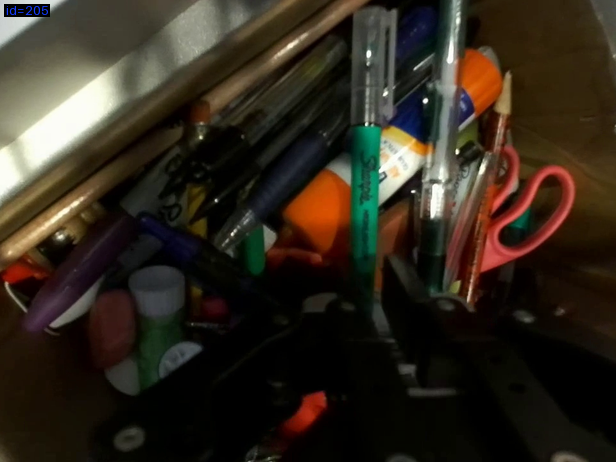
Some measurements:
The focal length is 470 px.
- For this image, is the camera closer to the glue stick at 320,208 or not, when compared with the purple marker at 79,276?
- no
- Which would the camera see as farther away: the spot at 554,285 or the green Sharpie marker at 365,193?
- The spot at 554,285 sits farther back.
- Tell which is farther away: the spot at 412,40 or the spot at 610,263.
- The more distant is the spot at 610,263.
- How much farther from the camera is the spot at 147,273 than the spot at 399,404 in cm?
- Around 8.3 cm deeper.
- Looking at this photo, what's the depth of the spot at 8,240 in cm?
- Estimated at 14.8 cm.
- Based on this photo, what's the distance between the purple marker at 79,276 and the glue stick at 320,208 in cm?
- 9.0 cm or so.
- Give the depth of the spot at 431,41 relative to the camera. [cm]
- The spot at 431,41 sits about 18.1 cm away.
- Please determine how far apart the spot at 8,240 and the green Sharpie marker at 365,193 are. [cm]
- My estimate is 12.1 cm.
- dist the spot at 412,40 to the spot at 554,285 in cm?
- About 14.7 cm apart.
